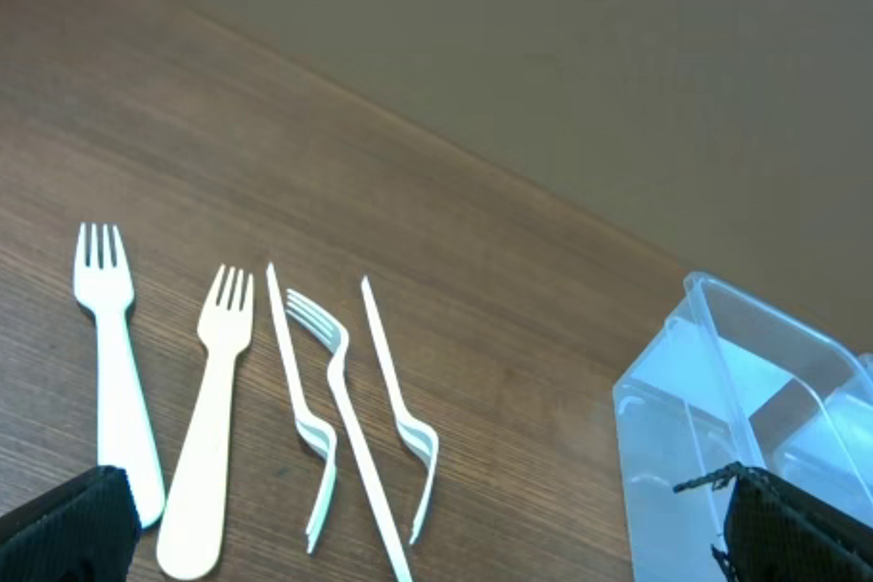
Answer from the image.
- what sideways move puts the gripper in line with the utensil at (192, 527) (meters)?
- Left: 0.091 m
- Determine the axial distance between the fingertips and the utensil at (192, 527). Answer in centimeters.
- 9.7 cm
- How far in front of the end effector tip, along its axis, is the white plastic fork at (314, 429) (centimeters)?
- 15.6 cm
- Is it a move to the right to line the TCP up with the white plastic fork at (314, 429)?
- No
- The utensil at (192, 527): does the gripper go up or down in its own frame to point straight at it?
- Down
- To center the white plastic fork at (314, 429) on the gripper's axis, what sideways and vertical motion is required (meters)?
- Left: 0.055 m, down: 0.118 m
